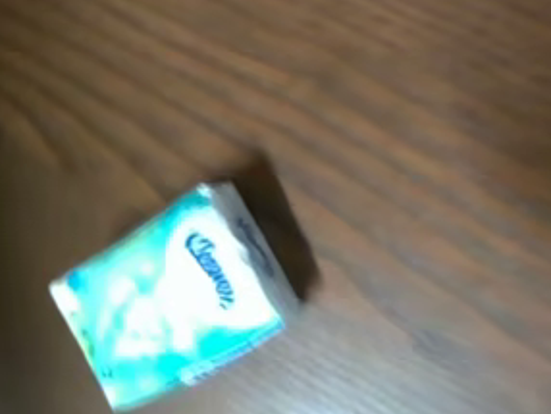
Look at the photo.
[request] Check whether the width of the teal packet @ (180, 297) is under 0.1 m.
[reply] yes
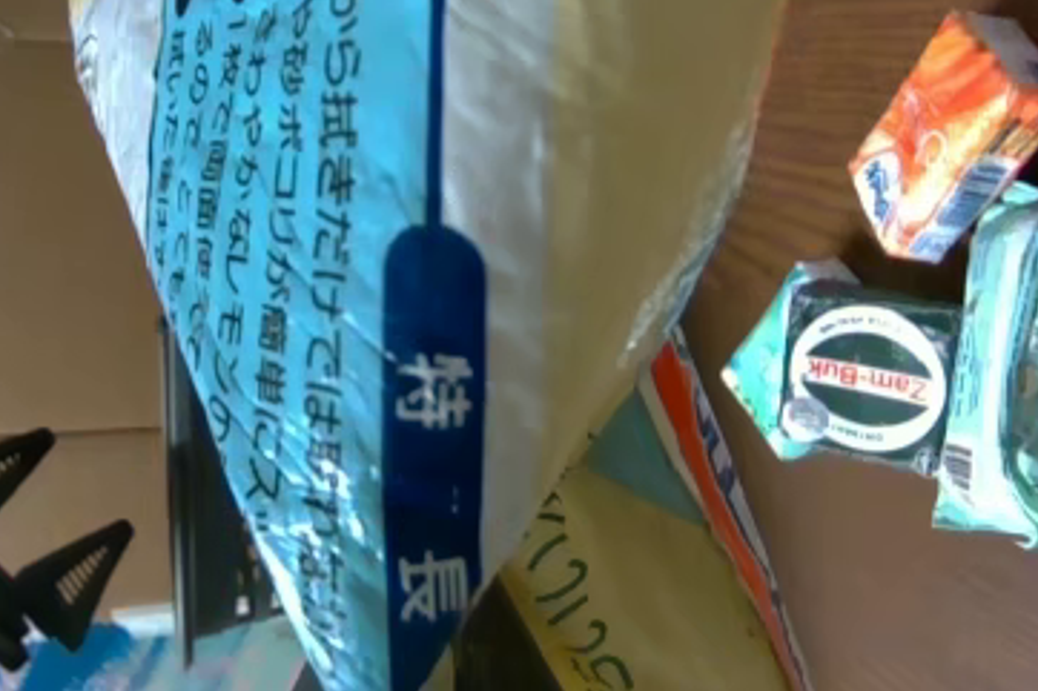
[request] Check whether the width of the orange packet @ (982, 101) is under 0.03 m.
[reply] no
